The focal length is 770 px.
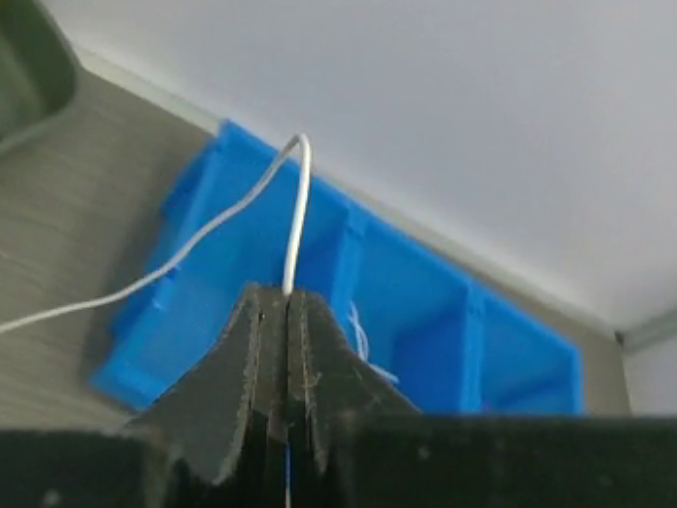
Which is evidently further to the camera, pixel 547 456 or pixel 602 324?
pixel 602 324

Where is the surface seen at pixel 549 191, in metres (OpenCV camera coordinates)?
(0.247, -0.074, 0.906)

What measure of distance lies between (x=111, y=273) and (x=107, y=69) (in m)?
0.233

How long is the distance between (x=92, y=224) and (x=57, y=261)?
52mm

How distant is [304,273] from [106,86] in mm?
272

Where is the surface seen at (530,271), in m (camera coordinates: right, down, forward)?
(0.256, 0.022, 1.041)

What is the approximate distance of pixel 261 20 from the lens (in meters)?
0.722

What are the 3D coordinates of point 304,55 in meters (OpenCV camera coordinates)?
(-0.035, -0.199, 0.756)

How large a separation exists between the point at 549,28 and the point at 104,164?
0.437 metres

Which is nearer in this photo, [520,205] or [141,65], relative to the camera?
[141,65]

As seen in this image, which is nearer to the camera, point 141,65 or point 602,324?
point 141,65

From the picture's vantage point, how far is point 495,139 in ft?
2.756

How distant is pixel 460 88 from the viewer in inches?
30.85

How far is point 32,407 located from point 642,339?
867mm

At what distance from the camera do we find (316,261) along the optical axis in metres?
0.708

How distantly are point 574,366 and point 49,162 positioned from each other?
22.16 inches

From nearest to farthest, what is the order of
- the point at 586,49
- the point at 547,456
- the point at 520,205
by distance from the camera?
1. the point at 547,456
2. the point at 586,49
3. the point at 520,205

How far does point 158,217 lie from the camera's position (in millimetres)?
711

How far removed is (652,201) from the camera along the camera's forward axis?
2.996 ft

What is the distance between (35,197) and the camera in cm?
63.9

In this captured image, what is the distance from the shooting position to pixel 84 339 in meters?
0.613

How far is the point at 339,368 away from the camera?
0.099 metres

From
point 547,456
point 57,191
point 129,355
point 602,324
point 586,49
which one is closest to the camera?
point 547,456
